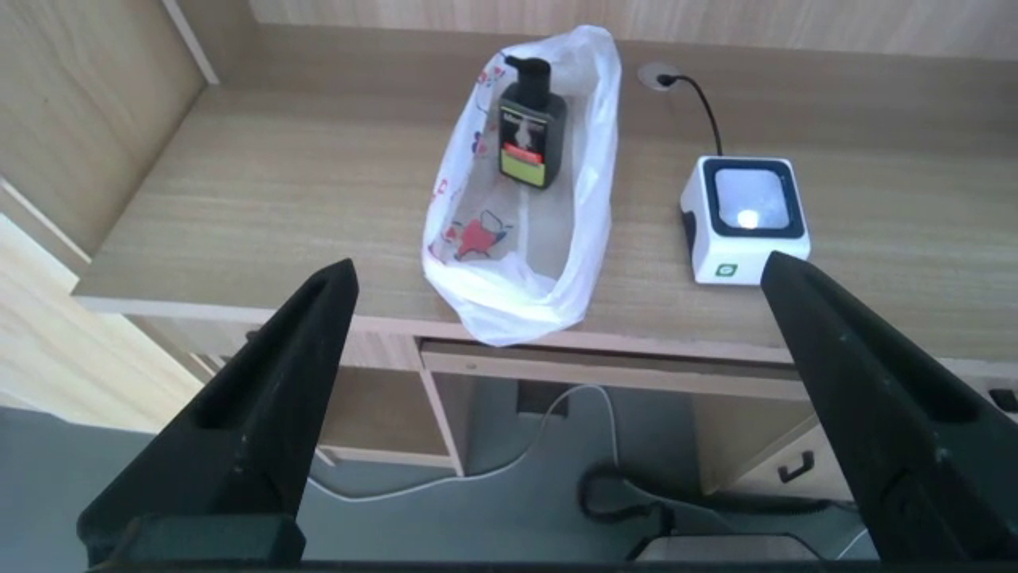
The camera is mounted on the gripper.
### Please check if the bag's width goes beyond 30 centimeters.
Nope.

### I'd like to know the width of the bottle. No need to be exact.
6 centimeters.

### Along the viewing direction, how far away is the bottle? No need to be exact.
50 centimeters.

